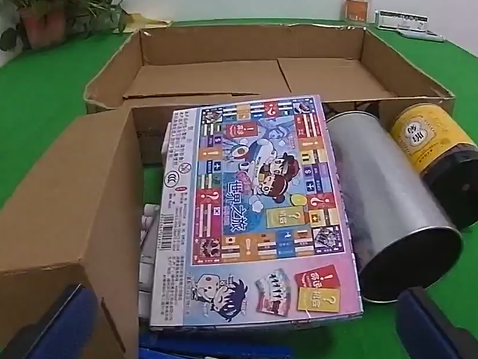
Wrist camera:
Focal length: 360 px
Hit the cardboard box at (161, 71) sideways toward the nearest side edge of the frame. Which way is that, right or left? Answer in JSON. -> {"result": "left"}
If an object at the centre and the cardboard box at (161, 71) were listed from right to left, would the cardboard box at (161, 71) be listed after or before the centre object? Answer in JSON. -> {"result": "after"}
